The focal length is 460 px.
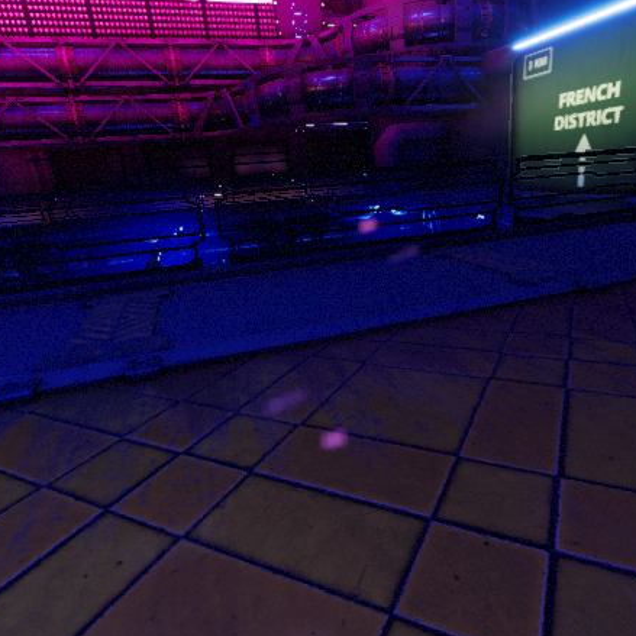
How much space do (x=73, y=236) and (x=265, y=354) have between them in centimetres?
1624

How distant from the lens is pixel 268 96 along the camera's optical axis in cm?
2117

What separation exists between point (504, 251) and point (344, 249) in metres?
2.60

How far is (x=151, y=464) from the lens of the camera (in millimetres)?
2401

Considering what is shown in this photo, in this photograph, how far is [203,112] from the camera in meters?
25.1

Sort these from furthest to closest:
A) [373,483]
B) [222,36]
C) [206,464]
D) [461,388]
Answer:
[222,36]
[461,388]
[206,464]
[373,483]

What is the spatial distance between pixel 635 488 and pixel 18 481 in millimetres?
2827

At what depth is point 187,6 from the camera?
84.3 ft

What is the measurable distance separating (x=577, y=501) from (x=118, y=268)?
2051cm

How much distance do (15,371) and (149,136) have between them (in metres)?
24.3

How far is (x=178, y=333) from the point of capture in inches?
186

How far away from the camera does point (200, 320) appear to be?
16.7ft

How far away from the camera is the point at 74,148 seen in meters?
27.9

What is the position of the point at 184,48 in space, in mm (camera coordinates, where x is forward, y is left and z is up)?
(27349, 7564, 15517)

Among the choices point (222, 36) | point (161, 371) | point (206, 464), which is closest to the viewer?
point (206, 464)

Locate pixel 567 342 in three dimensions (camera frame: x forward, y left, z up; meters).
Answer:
(3.30, -1.85, -0.18)

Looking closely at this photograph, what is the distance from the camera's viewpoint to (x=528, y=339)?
135 inches

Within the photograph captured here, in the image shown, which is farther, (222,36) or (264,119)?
(222,36)

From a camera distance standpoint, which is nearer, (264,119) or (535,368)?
(535,368)

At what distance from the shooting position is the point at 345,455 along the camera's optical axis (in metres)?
2.28

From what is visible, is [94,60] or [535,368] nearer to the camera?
[535,368]

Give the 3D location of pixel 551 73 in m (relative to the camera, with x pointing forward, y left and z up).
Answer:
(16.40, -8.60, 9.01)

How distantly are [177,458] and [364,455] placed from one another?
95 cm
